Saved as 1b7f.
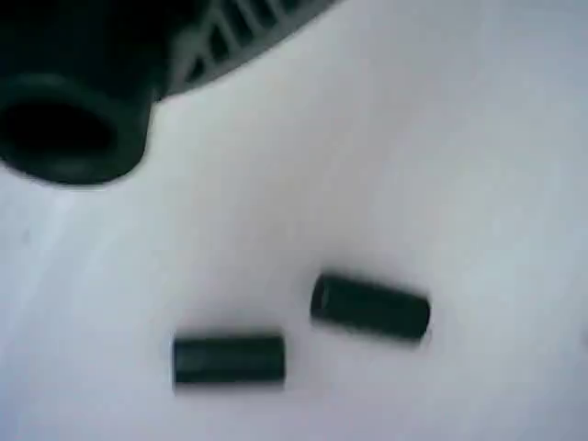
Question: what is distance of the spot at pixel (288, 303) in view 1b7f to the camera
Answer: Around 28 cm.

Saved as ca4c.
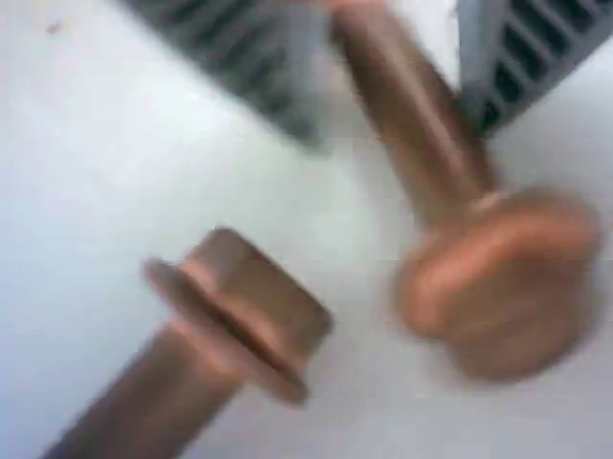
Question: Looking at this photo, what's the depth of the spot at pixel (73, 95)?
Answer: 10 cm.

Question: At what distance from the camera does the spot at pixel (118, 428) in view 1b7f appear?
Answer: Its depth is about 25 cm.

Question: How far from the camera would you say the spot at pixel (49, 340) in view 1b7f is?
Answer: About 26 cm from the camera.

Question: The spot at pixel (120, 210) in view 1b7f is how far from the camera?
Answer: It's roughly 30 cm from the lens.

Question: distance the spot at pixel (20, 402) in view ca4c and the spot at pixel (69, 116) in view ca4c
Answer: Best guess: 10 cm.

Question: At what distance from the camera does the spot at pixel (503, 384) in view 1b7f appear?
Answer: It's about 26 cm away.

